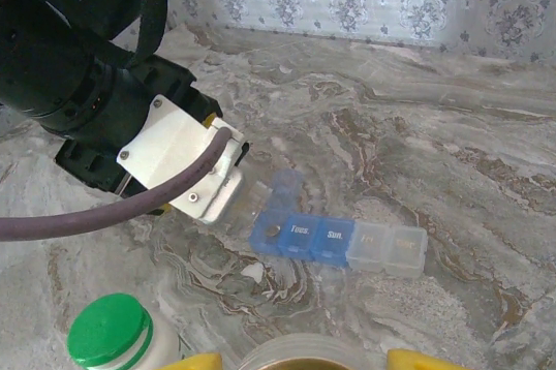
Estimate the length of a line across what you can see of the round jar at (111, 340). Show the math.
Physical size ≈ 4.9 cm
Edges: (72, 357), (165, 318)
Apparent size = √((165 − 72)² + (357 − 318)²) = 101 px
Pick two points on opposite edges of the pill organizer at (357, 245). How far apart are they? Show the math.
Physical size ≈ 14.3 cm
Edges: (264, 210), (425, 237)
Apparent size = √((425 − 264)² + (237 − 210)²) = 163 px
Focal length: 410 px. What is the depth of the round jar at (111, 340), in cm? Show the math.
Distance from the camera = focal length × physical size ÷ apparent size = 410 × 4.9 ÷ 101 = 19.9 cm
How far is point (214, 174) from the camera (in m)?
0.25
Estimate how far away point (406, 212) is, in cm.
36.0
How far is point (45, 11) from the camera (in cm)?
19.2
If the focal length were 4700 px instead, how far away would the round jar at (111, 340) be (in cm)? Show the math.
Distance from the camera = focal length × physical size ÷ apparent size = 4700 × 4.9 ÷ 101 = 228.0 cm
